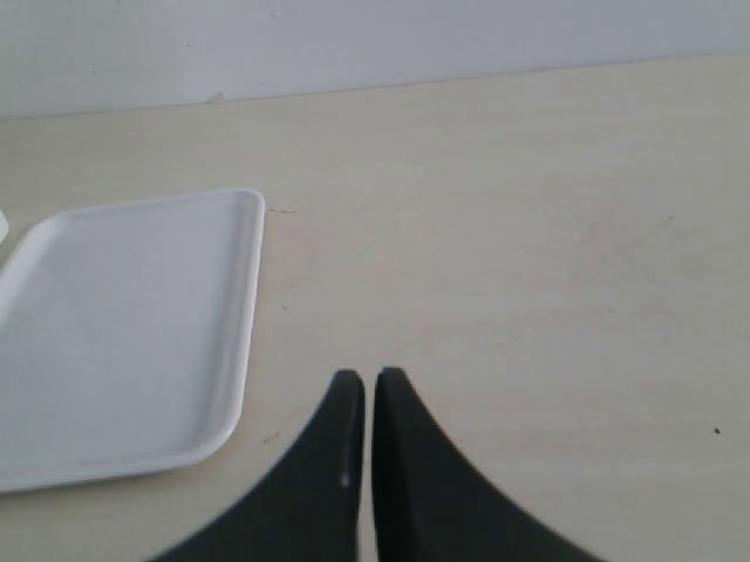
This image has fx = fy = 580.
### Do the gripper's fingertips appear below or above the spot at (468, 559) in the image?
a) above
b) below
a

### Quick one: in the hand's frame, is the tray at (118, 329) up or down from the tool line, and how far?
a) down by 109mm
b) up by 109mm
a

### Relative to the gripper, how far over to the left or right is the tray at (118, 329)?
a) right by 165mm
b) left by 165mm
b

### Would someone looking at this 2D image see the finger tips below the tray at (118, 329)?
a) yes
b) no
a

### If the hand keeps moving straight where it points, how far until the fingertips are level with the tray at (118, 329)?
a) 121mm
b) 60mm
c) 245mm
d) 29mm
c

